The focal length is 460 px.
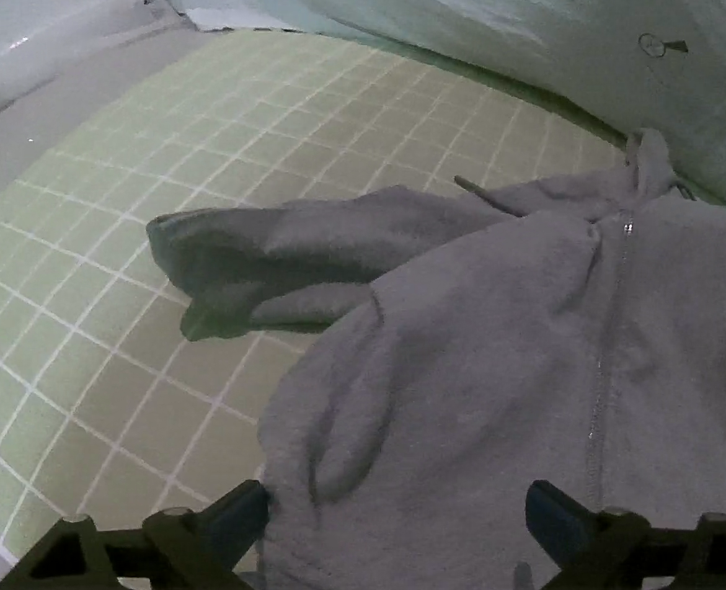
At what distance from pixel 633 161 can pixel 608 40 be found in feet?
0.444

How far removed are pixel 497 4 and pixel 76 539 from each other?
52.9 cm

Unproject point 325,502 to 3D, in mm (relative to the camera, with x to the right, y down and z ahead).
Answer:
(-17, 85, 175)

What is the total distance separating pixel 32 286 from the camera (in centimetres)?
26.2

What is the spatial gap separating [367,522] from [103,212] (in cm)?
29.0

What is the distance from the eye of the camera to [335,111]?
1.340 ft

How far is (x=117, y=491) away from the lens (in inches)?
7.40

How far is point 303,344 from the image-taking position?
0.814ft

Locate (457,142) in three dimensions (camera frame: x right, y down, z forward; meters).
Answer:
(0.082, -0.139, 0.391)

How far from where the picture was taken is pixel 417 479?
187mm

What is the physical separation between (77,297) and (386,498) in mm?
229

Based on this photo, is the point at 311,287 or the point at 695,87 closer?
the point at 311,287

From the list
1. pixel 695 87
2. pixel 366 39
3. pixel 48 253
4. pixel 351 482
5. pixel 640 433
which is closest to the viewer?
pixel 351 482

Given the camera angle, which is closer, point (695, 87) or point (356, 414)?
point (356, 414)

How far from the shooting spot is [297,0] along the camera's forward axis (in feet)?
1.662

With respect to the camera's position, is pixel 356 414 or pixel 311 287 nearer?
pixel 356 414

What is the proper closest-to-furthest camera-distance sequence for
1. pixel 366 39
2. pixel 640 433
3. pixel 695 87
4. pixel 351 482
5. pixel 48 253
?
pixel 351 482 < pixel 640 433 < pixel 48 253 < pixel 695 87 < pixel 366 39

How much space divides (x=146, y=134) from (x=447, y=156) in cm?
27.5

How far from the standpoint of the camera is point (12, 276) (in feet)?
0.876

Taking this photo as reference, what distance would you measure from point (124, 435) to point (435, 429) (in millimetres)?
159

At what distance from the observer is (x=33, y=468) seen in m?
0.188

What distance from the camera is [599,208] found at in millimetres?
333

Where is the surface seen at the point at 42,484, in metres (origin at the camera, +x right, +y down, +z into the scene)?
(-0.173, 0.092, 0.184)
